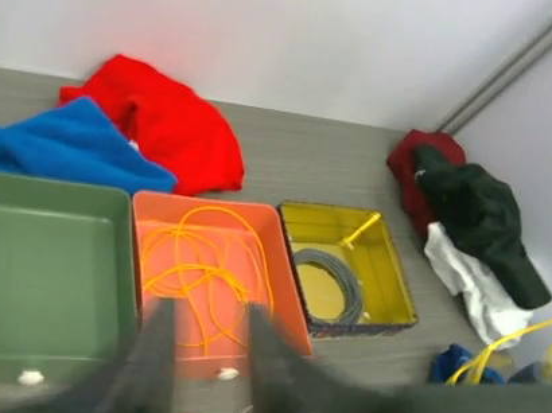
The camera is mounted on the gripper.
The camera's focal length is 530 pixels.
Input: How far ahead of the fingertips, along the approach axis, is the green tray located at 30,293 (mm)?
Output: 227
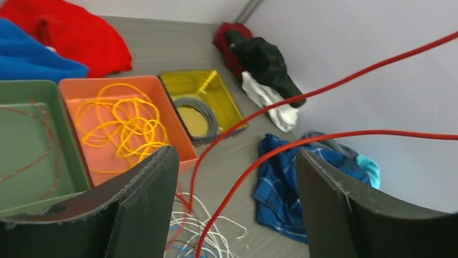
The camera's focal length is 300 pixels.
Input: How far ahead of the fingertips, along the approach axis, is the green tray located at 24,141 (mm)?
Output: 177
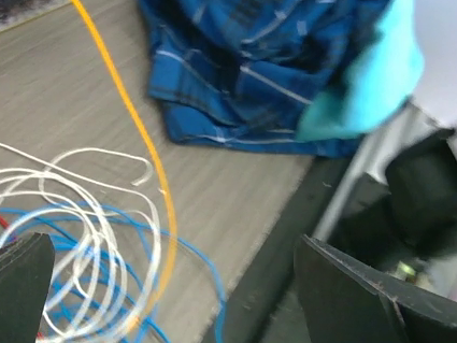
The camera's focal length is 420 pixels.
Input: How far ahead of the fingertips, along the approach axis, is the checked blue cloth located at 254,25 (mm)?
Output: 299
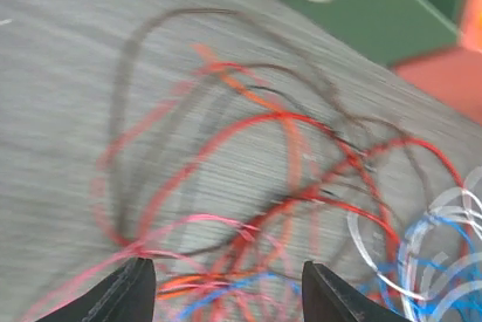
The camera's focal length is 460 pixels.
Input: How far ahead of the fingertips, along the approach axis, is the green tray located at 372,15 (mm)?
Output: 187
